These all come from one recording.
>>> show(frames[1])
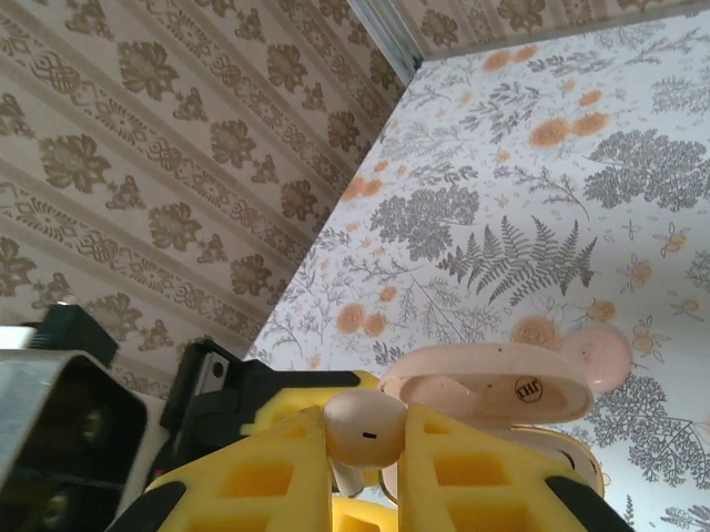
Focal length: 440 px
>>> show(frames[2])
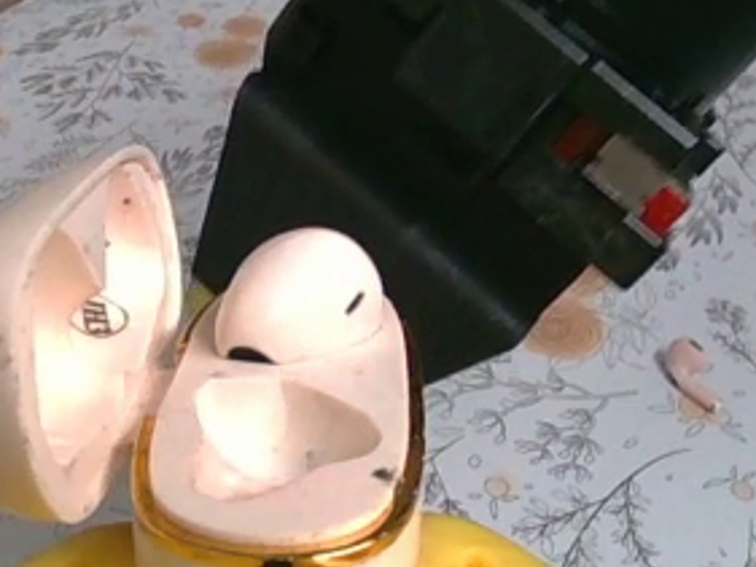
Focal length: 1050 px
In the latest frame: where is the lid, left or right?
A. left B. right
A. left
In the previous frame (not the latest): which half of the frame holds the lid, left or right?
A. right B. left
A. right
